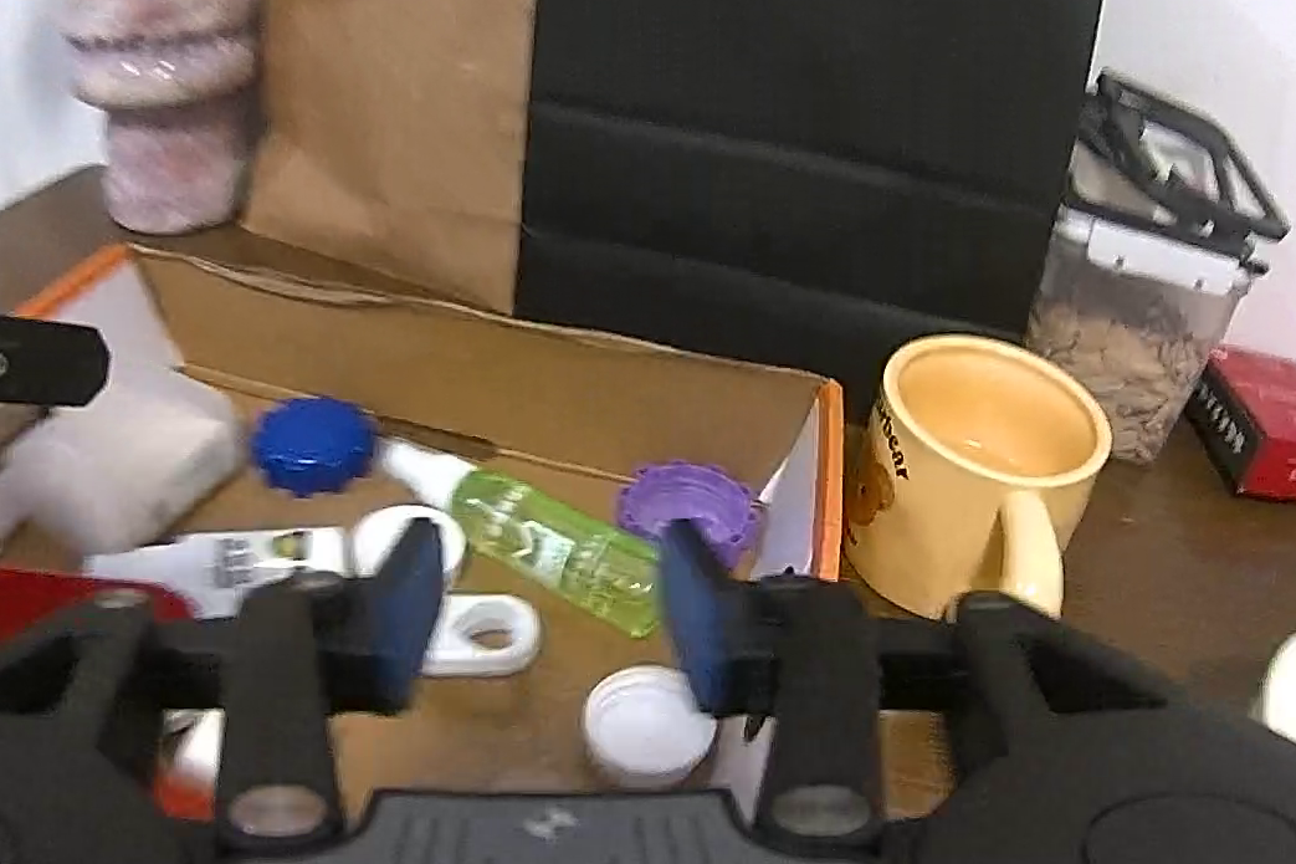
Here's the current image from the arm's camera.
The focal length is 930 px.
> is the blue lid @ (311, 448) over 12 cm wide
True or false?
False
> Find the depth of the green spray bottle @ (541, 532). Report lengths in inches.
The green spray bottle @ (541, 532) sits about 12.7 in away.
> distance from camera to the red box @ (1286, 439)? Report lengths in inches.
14.2 in, roughly.
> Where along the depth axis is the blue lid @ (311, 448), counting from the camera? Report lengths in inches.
That's 14.8 in.
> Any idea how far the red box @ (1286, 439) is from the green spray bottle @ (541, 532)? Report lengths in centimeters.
Roughly 38.1 cm in a straight line.
